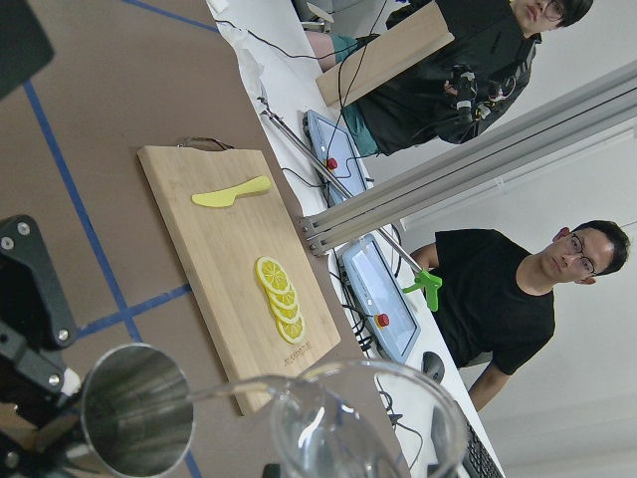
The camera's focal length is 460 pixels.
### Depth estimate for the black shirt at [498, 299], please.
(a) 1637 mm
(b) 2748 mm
(a) 1637 mm

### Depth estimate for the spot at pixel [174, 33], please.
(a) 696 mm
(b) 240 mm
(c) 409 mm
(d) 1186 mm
(a) 696 mm

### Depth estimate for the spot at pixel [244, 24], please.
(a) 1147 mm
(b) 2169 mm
(a) 1147 mm

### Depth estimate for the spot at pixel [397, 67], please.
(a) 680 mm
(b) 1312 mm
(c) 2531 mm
(b) 1312 mm

